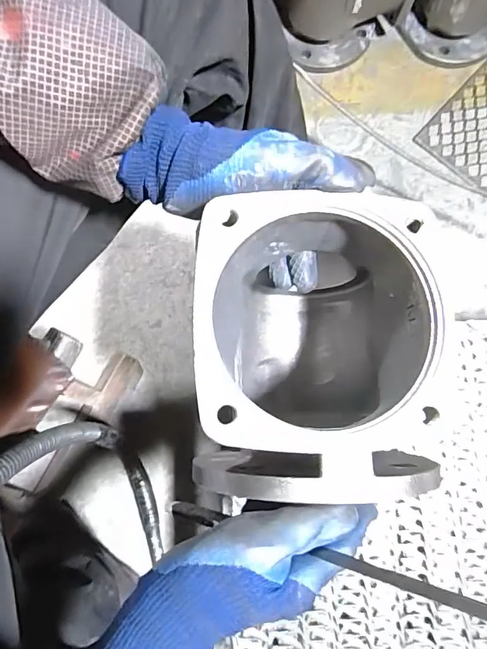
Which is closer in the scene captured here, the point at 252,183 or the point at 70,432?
the point at 252,183

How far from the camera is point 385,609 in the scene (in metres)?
0.385

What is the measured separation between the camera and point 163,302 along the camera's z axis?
65.6 centimetres

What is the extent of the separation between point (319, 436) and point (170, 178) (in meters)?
0.175

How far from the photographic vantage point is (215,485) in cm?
26.6

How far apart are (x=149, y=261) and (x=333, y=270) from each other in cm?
37.5

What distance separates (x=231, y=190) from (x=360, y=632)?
0.400m

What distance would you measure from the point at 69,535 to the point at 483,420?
46.9 centimetres

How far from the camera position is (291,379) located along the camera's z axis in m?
0.393

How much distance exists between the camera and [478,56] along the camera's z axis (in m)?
0.694

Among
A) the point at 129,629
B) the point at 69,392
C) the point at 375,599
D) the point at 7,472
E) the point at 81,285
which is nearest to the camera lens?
the point at 129,629

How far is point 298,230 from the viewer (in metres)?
0.284

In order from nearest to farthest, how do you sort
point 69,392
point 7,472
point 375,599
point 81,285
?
point 7,472 → point 375,599 → point 69,392 → point 81,285

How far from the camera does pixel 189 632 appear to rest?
213 millimetres

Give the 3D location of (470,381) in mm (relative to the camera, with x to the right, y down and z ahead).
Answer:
(228, 57, 424)

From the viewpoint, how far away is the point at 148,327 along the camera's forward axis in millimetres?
647

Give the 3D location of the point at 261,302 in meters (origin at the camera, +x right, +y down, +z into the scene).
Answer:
(0.017, -0.021, 0.394)

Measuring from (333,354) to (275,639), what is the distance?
0.267 meters

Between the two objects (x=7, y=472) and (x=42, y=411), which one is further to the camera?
(x=42, y=411)

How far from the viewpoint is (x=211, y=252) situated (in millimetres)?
250

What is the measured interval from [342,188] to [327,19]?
0.562 meters

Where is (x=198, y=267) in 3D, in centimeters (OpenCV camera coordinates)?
(-2.6, -3.3, 24.7)

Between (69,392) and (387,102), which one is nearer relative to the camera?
(69,392)
